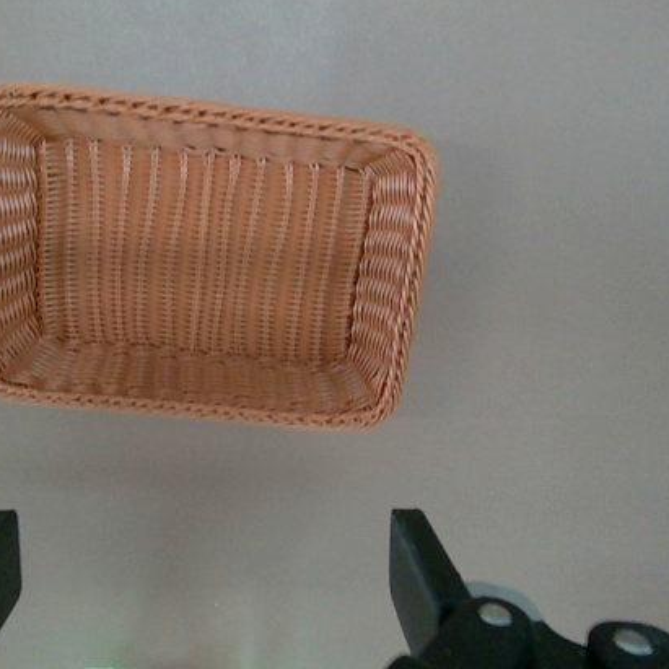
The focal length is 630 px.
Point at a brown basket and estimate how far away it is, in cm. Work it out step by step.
Pixel: (188, 257)
Endpoints: (173, 412), (207, 103)
Span in pixels = √((207 − 173)² + (412 − 103)²) = 311 px
Real span ≈ 24.0 cm
Distance from the camera = focal length × real span ÷ span in pixels = 630 × 24.0 ÷ 311 = 48.6 cm
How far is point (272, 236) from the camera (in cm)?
52.8
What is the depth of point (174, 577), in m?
0.62
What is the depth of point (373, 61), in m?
0.50
